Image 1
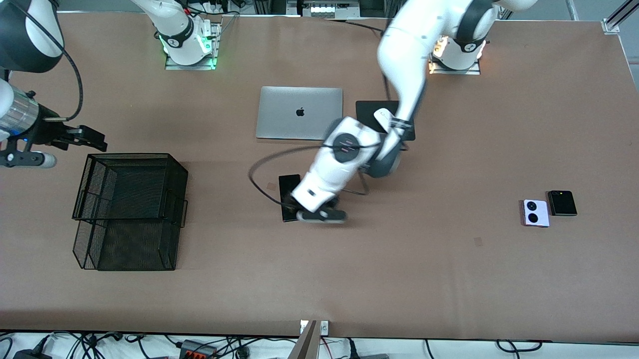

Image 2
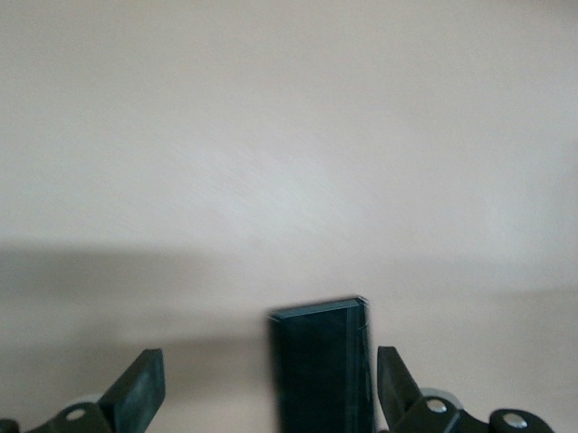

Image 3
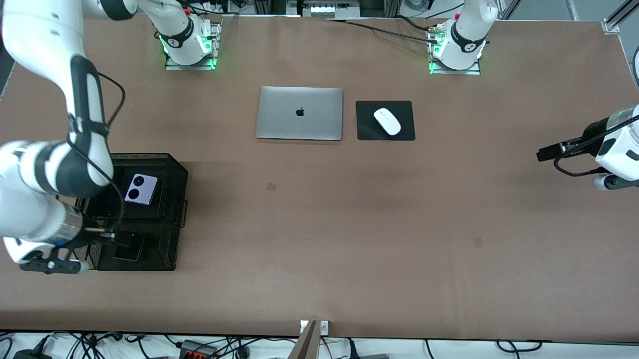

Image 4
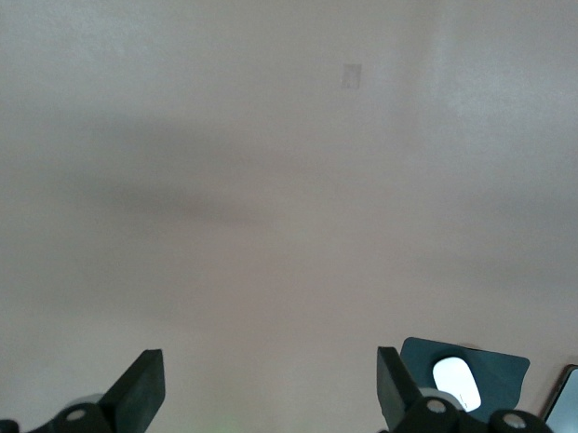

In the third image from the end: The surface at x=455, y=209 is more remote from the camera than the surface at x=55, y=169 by 8 cm.
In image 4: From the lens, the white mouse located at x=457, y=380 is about 56 cm away.
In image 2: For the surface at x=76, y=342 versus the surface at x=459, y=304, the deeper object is the surface at x=459, y=304.
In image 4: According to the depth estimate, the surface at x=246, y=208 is 51 cm from the camera.
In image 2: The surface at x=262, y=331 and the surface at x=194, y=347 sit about 4 cm from each other.
